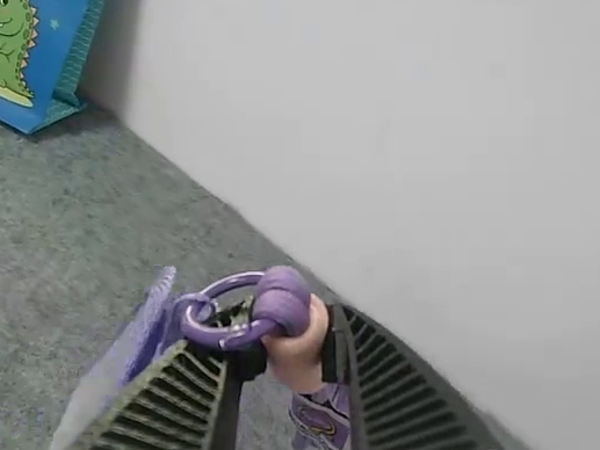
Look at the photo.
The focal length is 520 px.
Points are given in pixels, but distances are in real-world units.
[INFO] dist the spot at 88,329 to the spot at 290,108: 25.3 cm
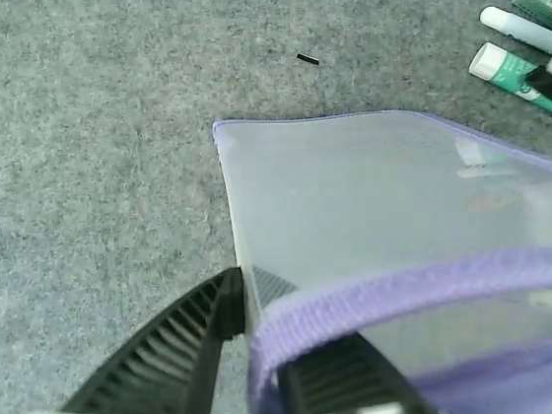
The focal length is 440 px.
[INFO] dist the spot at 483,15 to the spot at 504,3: 2.1 cm
